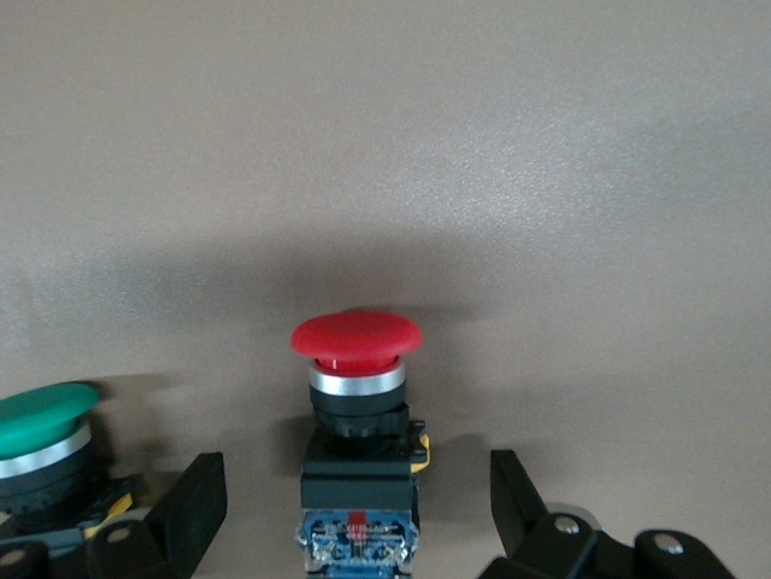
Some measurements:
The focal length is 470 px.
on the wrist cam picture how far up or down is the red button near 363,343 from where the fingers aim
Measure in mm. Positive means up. +47
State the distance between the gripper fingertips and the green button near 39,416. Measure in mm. 104
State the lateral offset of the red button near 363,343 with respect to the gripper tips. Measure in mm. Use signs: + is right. +3
